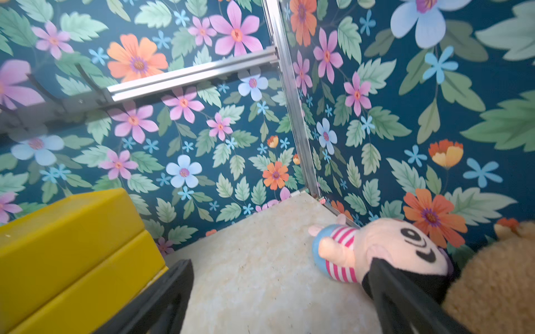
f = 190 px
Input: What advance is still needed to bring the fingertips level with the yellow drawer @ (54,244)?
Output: 0.093m
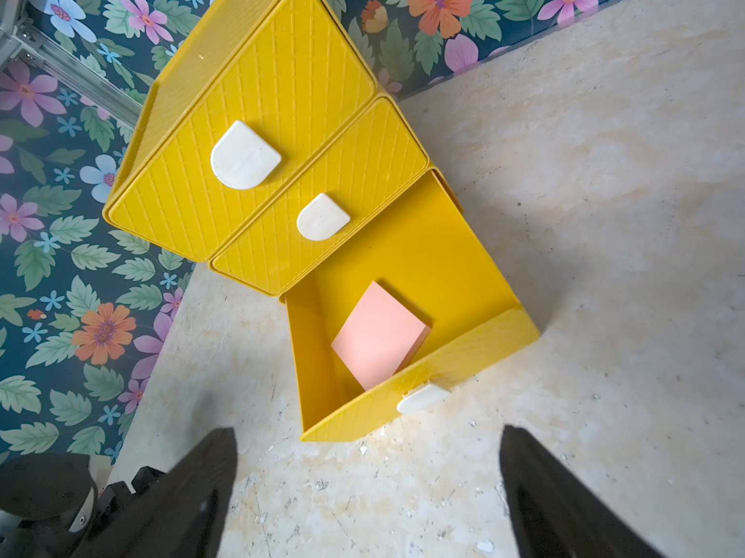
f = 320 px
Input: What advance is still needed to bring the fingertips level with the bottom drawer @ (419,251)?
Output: 0.233m
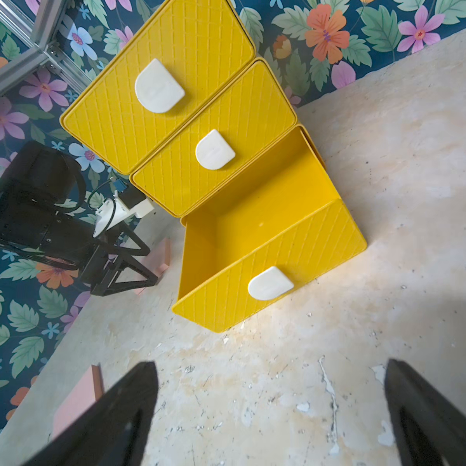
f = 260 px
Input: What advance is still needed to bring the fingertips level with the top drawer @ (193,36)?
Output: 0.208m
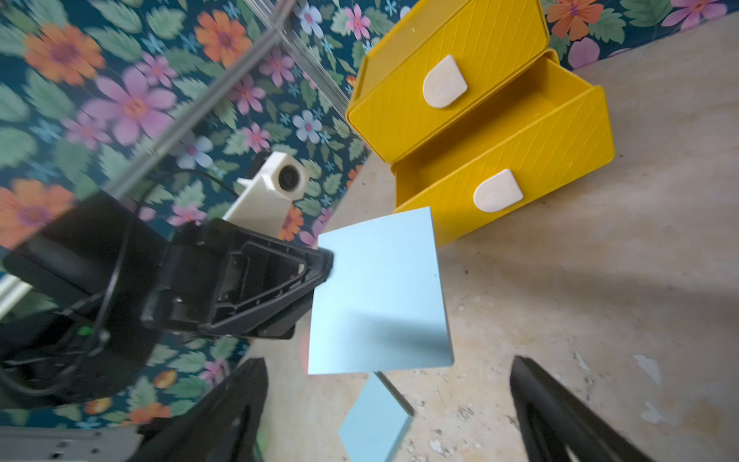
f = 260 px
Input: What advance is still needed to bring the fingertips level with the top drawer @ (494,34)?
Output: 0.224m
